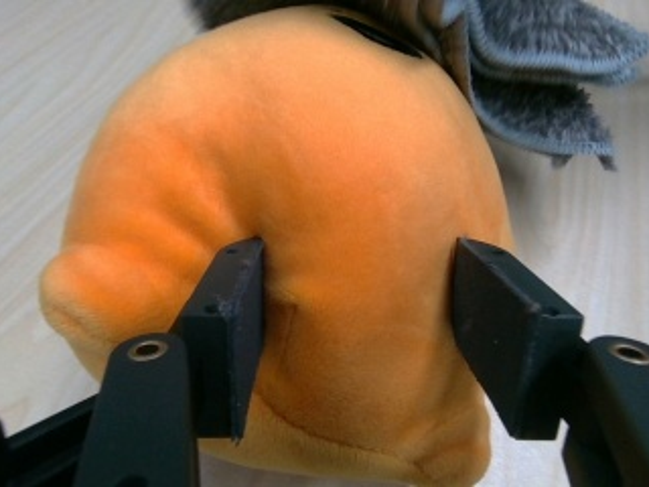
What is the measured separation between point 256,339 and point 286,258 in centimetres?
1.8

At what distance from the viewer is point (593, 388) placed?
60 mm

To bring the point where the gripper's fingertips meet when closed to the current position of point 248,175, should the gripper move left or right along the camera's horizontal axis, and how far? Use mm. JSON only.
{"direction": "left", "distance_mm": 24}

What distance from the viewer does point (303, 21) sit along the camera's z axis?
0.320ft

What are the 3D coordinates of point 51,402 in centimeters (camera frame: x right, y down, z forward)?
(-9.6, 5.6, 15.2)

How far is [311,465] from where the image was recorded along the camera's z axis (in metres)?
0.095

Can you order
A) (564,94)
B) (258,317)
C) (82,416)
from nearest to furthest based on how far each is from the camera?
(82,416)
(258,317)
(564,94)

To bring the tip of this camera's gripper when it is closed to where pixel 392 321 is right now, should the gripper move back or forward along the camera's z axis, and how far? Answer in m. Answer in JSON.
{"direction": "back", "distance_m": 0.024}

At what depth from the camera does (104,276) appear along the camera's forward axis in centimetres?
8.5

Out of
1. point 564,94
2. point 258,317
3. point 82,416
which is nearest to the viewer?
point 82,416

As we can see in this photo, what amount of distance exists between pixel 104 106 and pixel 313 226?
0.223 meters

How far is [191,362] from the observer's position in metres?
0.067

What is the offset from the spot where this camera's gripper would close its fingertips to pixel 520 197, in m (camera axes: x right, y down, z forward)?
(0.085, -0.029, 0.098)

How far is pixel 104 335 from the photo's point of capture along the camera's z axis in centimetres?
8.5

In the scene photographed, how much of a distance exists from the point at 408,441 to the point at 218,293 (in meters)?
0.051

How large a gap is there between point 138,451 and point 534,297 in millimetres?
61

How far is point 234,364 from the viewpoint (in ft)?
0.225

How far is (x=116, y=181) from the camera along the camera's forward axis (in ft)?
0.290

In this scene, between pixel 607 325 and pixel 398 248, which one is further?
pixel 607 325

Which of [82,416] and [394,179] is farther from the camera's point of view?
[394,179]

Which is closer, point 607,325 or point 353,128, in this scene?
point 353,128

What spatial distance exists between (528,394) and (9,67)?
346 mm

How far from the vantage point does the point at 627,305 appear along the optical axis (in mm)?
176

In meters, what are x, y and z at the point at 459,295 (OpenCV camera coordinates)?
(0.028, 0.011, 0.093)

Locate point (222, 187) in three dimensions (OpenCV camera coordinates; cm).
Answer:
(-2.1, -1.1, 9.0)

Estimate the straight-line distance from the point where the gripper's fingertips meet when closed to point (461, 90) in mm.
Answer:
62

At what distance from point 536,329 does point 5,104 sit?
307 millimetres
